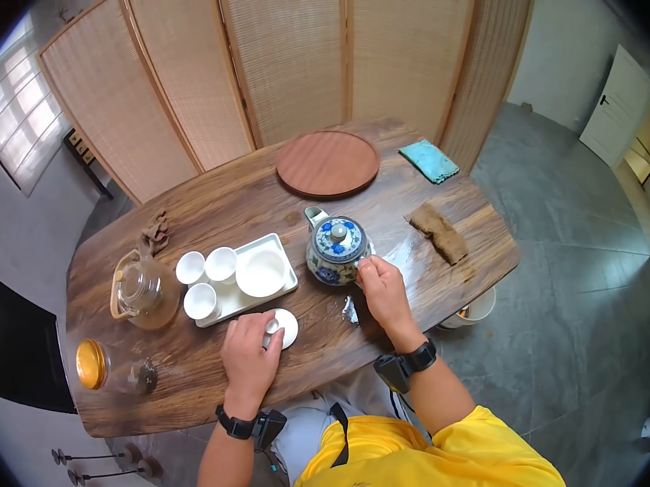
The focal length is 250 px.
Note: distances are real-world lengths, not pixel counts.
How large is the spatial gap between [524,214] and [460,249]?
4.983ft

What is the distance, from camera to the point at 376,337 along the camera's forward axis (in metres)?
0.389

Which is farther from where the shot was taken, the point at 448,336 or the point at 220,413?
the point at 448,336

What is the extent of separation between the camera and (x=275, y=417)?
11.89 inches

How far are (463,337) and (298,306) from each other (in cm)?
102.3

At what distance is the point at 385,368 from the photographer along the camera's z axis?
315 millimetres

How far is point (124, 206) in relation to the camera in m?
1.627

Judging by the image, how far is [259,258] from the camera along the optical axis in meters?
0.414

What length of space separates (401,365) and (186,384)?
37.9 centimetres

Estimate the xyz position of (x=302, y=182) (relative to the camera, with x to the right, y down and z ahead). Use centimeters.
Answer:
(-4.9, -13.7, 54.5)

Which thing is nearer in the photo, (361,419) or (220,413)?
(220,413)

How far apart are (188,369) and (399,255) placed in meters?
0.455

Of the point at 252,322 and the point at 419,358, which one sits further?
the point at 252,322

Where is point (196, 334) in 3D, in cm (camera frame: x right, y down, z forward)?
(-24.0, 16.8, 40.0)

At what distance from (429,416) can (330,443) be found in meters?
0.214

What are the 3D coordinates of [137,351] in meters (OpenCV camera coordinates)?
(-0.392, 0.221, 0.374)

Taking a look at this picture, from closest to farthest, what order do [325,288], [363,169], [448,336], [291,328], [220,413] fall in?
[220,413]
[291,328]
[325,288]
[363,169]
[448,336]

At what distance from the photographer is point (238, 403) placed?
0.283m

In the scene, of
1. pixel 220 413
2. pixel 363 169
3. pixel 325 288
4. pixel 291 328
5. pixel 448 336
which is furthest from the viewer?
pixel 448 336

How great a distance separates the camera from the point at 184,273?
0.402m

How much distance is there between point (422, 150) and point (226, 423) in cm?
72.7

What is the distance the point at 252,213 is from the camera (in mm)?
535

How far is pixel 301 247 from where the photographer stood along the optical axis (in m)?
0.479
